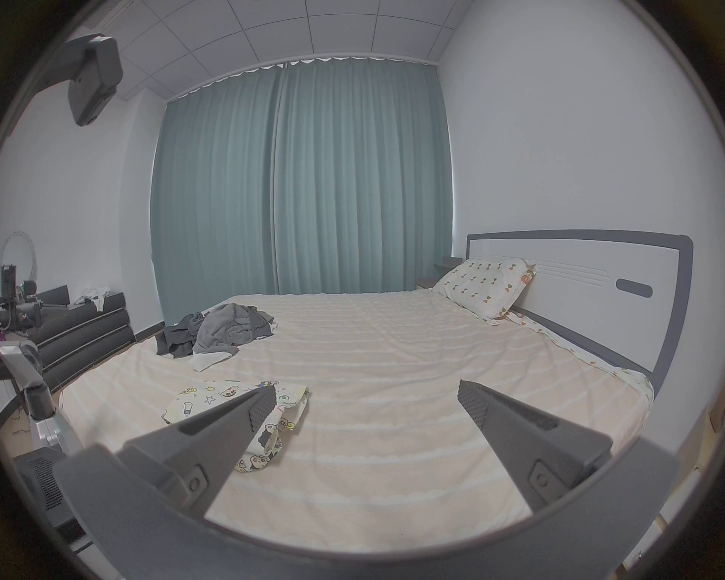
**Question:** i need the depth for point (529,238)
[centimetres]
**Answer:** about 81.3 cm

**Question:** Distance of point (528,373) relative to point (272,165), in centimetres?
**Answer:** about 217.9 cm

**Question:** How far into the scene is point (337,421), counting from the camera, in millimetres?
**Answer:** about 360 mm

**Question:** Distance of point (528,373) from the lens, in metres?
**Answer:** about 0.435 m

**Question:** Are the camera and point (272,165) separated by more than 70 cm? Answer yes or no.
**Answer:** yes

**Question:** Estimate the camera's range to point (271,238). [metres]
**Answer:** about 1.646 m

